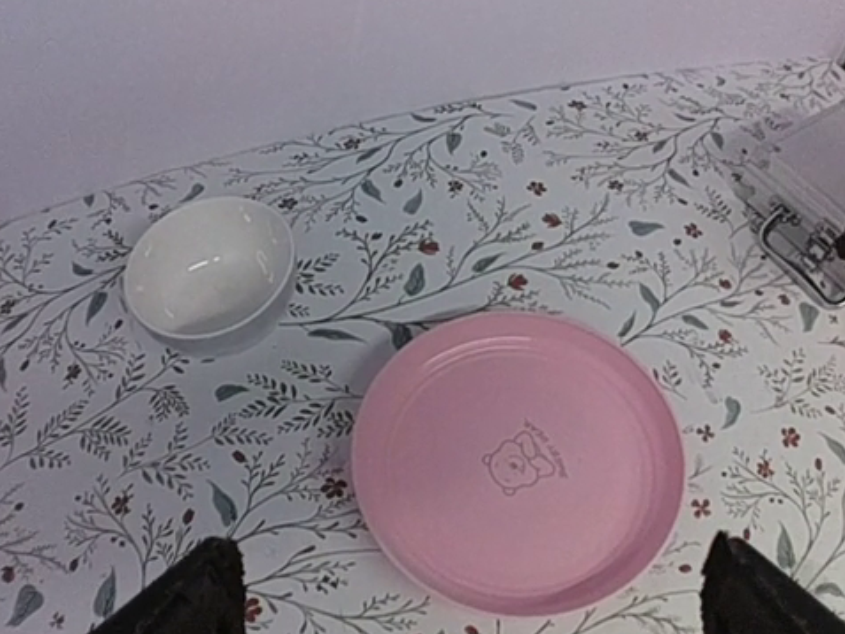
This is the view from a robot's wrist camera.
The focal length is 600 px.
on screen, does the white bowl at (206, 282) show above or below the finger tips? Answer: above
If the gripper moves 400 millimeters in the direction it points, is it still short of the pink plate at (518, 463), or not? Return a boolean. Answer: false
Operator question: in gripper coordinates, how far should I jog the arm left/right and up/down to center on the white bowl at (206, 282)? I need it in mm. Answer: left by 187; down by 91
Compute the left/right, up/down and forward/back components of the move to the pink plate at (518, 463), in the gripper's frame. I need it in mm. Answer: right by 27; down by 169; forward by 206
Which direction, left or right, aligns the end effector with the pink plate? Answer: right
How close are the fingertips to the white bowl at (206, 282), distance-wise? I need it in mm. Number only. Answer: 358
